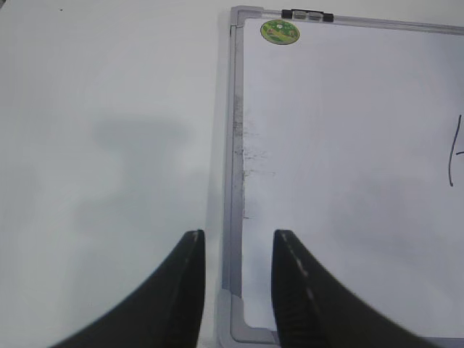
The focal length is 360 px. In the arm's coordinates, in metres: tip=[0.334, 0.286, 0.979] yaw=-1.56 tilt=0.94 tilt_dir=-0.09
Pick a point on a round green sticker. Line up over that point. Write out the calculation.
Round green sticker: pixel (279, 32)
Where the gripper would land: (204, 338)
Error right in the image ≈ 0.087 m
Error up in the image ≈ 0.388 m
Image right, in the arm's axes = (cos(yaw), sin(yaw)) = (cos(-1.56), sin(-1.56)) = (0.011, -1.000)
Image up, in the arm's axes = (-sin(yaw), cos(yaw)) = (1.000, 0.011)
Move = error right × image right + error up × image up = 0.087 × (0.011, -1.000) + 0.388 × (1.000, 0.011) = (0.389, -0.083) m
Target = tip + move = (0.334, 0.286) + (0.389, -0.083) = (0.723, 0.203) m
Distance to move = √(0.389² + (-0.083)²) = 0.398 m
Lined up to begin with (within 0.02 m)? 0.398 ≥ 0.02, so no
